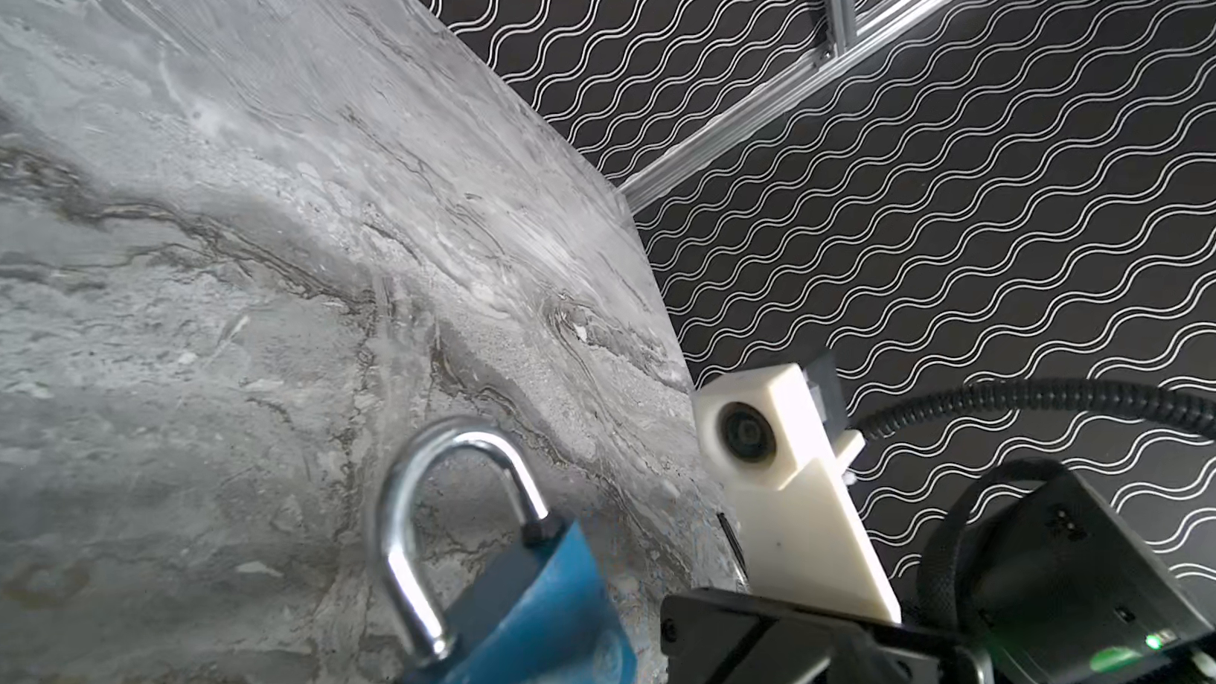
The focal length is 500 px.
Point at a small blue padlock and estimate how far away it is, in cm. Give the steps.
Location: (519, 673)
Opposite edges: (408, 670), (604, 586)
Span in pixels = √((604 − 408)² + (670 − 586)²) = 213 px
Actual span ≈ 3.2 cm
Distance = focal length × actual span ÷ span in pixels = 500 × 3.2 ÷ 213 = 7.5 cm
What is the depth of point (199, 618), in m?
0.160
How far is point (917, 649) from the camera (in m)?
0.142
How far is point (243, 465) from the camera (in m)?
0.188
